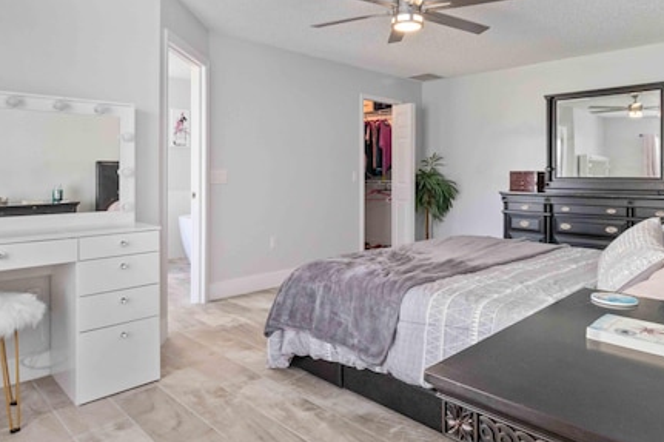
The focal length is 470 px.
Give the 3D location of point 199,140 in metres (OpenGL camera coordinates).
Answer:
(-1.16, 0.71, -4.12)

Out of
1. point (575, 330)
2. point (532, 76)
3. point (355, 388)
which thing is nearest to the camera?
point (575, 330)

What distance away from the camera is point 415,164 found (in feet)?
19.0

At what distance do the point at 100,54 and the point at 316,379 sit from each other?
92.3 inches

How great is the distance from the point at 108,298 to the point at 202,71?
2291 millimetres

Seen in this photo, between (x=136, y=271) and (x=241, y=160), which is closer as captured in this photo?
(x=136, y=271)

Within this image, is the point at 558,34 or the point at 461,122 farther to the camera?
the point at 461,122

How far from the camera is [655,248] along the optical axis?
200 cm

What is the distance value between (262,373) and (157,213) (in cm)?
129

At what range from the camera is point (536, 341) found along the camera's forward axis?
951 millimetres

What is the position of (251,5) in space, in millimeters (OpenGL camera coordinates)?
(-603, 1630, -3469)

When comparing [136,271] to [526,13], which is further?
[526,13]

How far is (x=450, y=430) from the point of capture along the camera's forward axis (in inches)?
31.5

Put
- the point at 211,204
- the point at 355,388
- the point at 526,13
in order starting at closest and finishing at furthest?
1. the point at 355,388
2. the point at 526,13
3. the point at 211,204

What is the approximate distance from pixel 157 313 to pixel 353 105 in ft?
11.8

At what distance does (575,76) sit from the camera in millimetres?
4961

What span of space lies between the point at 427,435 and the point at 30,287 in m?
2.29

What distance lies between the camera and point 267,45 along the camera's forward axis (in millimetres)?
4588

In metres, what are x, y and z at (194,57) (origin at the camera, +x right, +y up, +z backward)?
(-1.12, 1.34, -3.79)

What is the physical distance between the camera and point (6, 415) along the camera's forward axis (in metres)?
2.35

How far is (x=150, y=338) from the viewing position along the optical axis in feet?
8.85

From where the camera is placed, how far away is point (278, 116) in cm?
479

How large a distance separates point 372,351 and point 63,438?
141 cm
